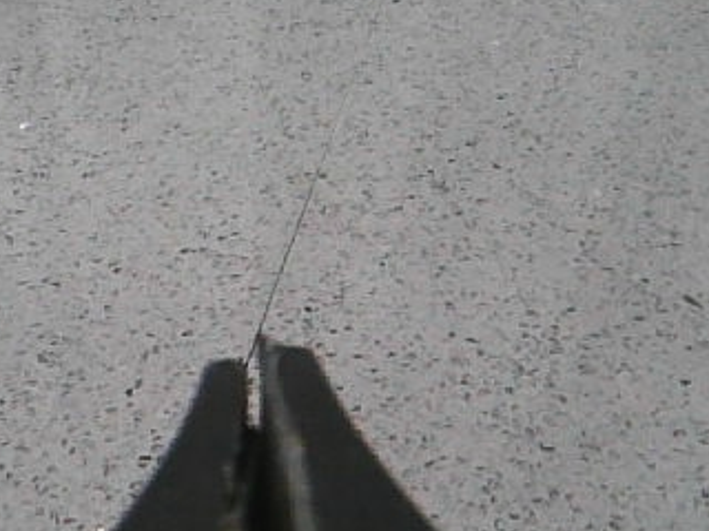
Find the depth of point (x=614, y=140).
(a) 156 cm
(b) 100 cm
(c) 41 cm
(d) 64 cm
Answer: (c)
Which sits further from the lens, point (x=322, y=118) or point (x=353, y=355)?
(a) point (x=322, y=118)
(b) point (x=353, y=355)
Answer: (a)
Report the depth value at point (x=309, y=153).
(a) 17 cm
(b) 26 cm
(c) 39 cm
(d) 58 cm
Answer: (c)
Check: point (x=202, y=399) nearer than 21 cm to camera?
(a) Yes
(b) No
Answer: (a)
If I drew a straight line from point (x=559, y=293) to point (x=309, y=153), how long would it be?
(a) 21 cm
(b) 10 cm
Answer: (b)
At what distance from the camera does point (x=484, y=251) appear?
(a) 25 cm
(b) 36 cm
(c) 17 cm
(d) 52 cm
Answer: (b)
